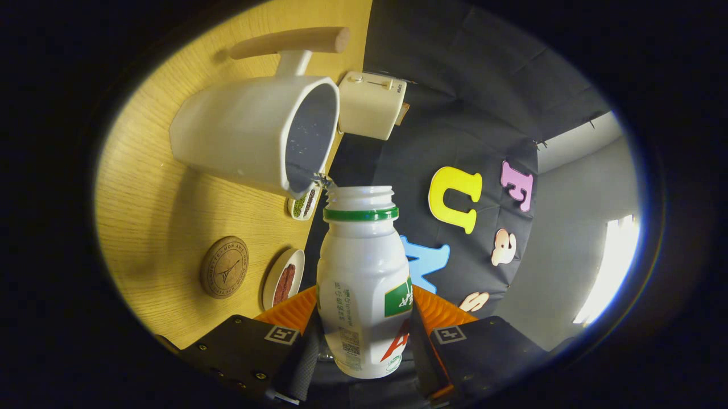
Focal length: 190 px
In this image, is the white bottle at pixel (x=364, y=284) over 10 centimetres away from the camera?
No
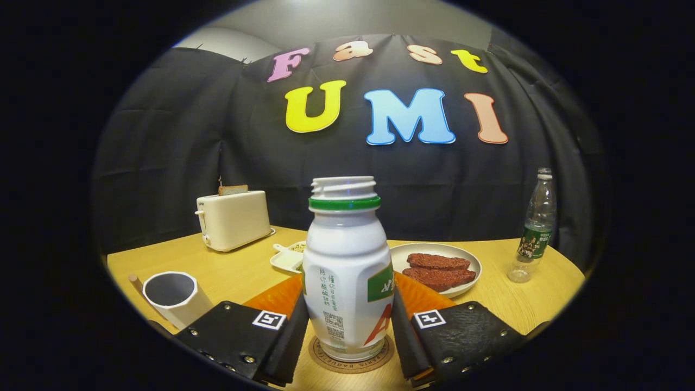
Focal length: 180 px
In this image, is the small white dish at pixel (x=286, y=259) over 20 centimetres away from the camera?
Yes
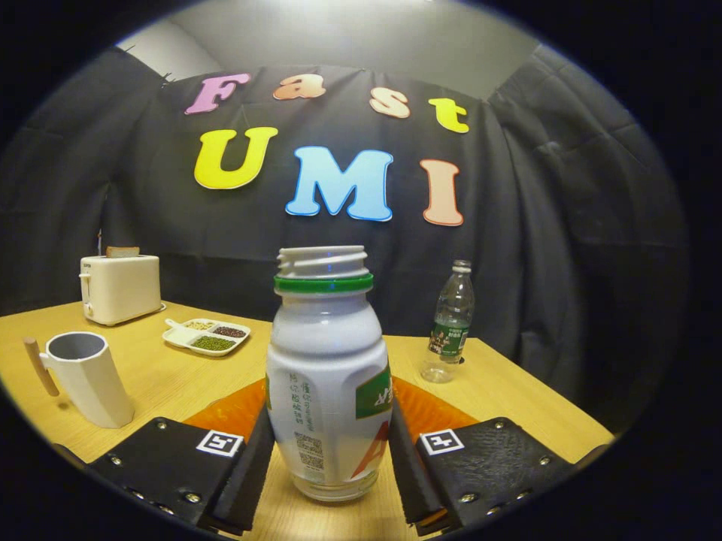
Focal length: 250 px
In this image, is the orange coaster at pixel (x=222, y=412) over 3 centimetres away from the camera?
Yes
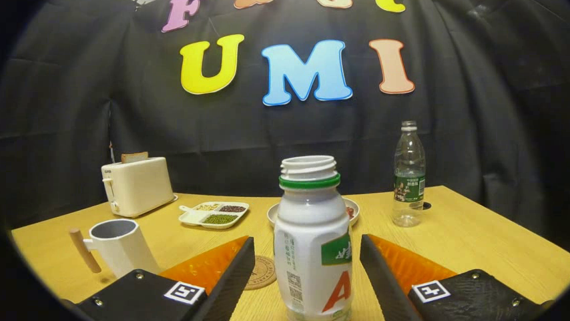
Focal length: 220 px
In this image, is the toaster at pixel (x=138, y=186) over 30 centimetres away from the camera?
Yes
